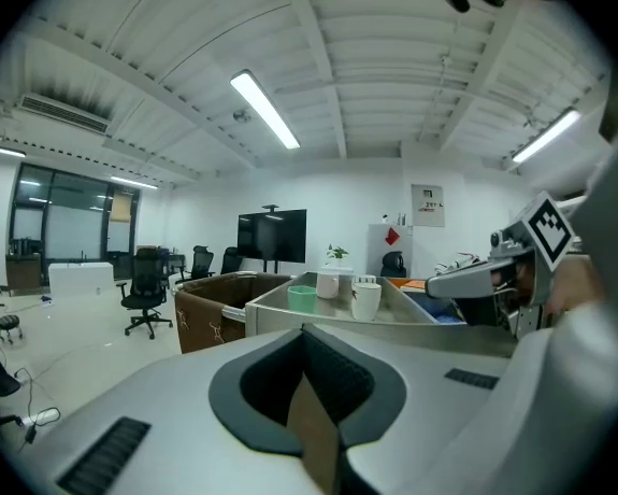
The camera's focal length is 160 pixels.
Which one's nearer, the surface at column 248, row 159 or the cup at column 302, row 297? Closer: the cup at column 302, row 297
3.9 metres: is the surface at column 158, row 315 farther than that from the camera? No
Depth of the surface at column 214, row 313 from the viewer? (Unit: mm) Roughly 305 millimetres.
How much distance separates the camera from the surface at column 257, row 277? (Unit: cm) Roughly 74.0 centimetres.
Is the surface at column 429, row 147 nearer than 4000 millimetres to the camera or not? Yes
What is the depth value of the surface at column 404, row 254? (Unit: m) The surface at column 404, row 254 sits about 1.713 metres away.
